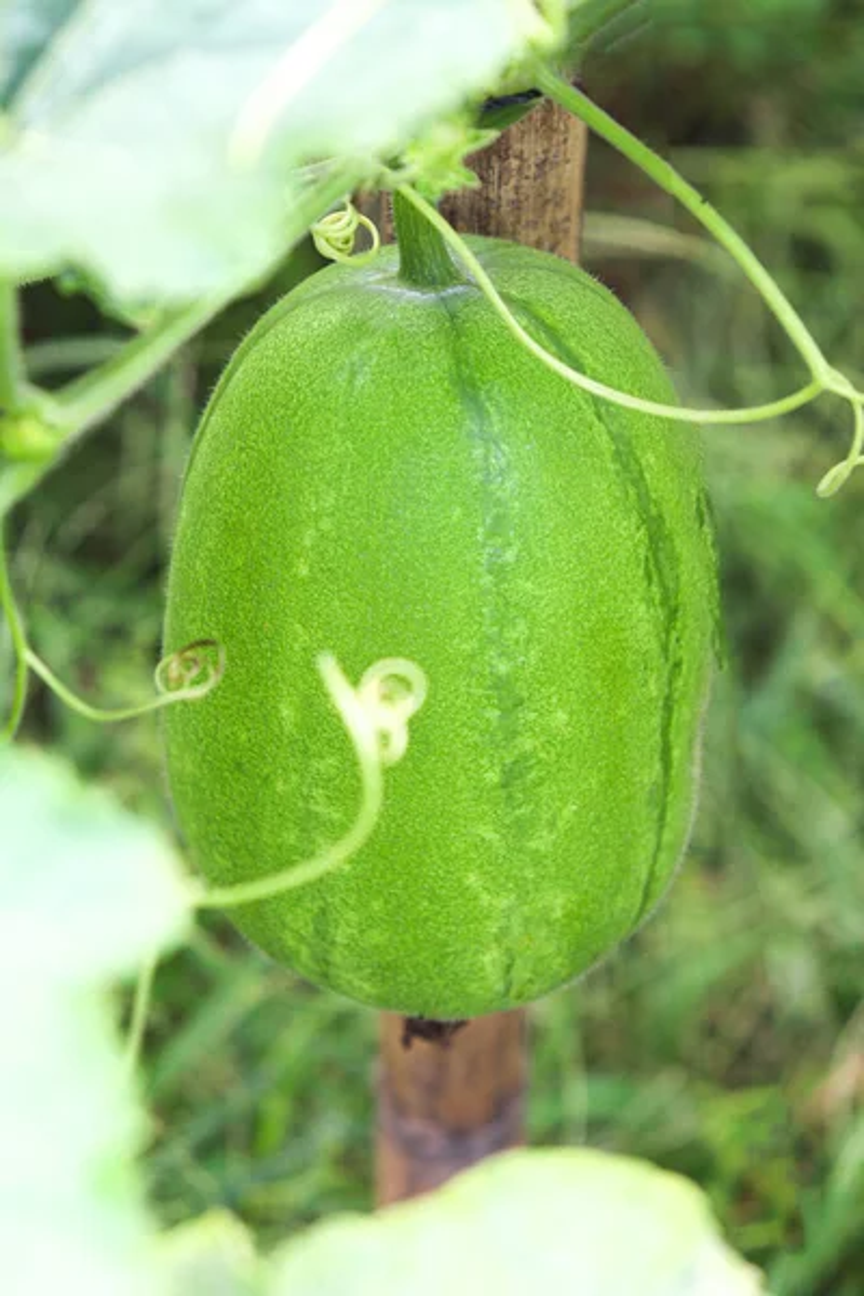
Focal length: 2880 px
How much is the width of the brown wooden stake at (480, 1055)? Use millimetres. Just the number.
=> 51
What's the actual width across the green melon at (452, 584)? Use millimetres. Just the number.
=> 157
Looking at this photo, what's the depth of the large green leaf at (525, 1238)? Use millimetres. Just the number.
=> 618
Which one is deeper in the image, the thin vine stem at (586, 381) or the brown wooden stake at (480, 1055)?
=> brown wooden stake
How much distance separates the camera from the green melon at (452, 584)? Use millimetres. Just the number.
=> 803
